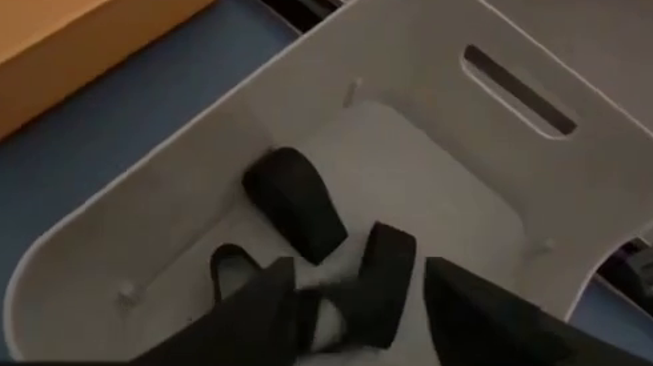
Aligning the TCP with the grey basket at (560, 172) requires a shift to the right.
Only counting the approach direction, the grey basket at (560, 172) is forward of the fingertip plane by 9cm.
